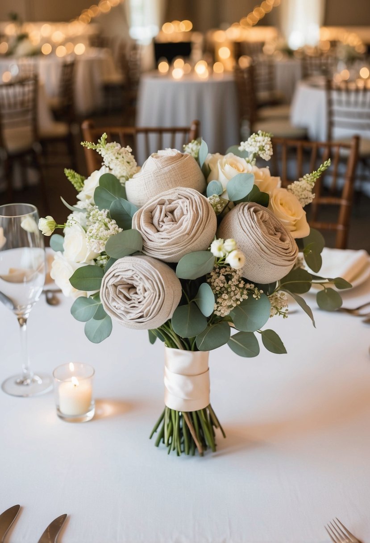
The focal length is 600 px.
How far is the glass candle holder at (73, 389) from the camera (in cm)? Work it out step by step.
Opposite edges: (73, 362), (73, 422)
True size ≈ 9.5 cm
Size in the image = 422 - 362 = 60 px
Distance from the camera = focal length · true size / size in the image = 600 · 9.5 / 60 = 95.0 cm
